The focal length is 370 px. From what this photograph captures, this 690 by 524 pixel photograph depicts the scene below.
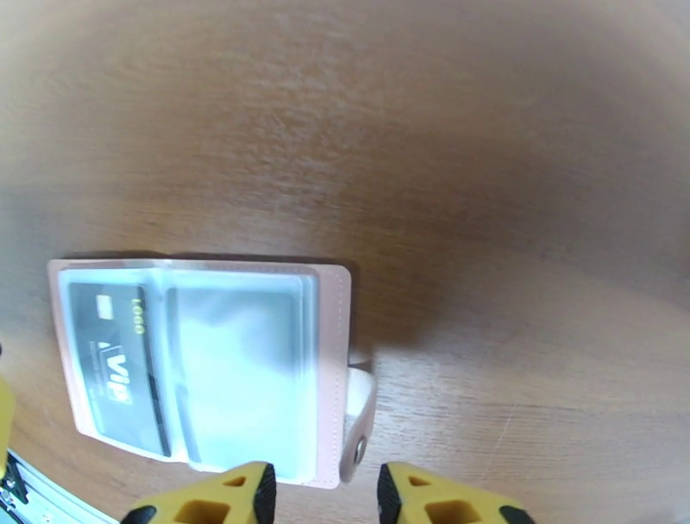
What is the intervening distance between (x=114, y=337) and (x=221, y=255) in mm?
68

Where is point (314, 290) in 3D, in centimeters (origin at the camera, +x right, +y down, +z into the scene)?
(-0.9, 0.1, 13.6)

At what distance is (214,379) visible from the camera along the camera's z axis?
0.478ft

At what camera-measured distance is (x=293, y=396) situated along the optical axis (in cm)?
14.5

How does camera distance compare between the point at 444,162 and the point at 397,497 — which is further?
the point at 444,162

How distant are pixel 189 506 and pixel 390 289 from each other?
10.3 cm

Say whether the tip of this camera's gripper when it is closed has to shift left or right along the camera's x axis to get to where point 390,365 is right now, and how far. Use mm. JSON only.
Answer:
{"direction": "right", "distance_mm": 19}

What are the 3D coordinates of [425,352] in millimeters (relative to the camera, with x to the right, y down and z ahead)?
(35, 27, 142)

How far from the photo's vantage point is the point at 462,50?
116 millimetres

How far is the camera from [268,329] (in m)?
0.140

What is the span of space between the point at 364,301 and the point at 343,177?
1.87 inches

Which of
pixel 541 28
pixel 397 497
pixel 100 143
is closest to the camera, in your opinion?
pixel 397 497

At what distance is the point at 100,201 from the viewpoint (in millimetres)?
139

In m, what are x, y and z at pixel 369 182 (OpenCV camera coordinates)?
(0.012, -0.038, 0.131)

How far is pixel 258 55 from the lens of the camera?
122mm

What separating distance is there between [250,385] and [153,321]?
0.165 feet

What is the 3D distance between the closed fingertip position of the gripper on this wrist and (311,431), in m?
0.062

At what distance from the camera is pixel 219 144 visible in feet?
0.431

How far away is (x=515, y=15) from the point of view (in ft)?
0.356

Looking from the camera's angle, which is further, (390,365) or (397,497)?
(390,365)

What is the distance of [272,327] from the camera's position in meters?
0.139

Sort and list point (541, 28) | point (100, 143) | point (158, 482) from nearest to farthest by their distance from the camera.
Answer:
point (541, 28), point (100, 143), point (158, 482)

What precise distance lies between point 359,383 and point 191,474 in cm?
11.0

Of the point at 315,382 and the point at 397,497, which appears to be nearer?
the point at 397,497

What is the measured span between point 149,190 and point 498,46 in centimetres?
16.1

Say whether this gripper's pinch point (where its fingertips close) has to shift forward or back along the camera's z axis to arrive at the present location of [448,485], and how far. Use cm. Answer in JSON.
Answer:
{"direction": "back", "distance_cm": 1.8}

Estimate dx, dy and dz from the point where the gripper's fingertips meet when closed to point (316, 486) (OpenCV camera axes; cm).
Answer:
(-1.3, 5.0, 6.9)
